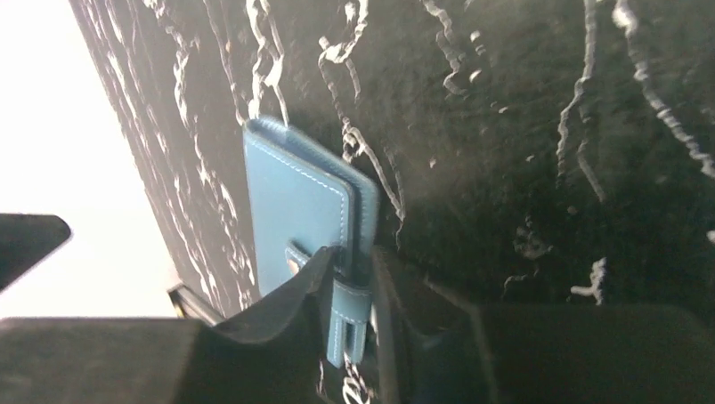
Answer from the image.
* **point [142, 154] depth from viewpoint:** 41.5 centimetres.
* **point [351, 373] camera distance:** 21.3 centimetres.
* **depth reading for point [58, 152]:** 45.6 centimetres.
* **point [142, 154] → point [348, 19] length:** 37.1 centimetres.
* **range offset point [50, 189] behind point [348, 19]:** 33.2 centimetres.
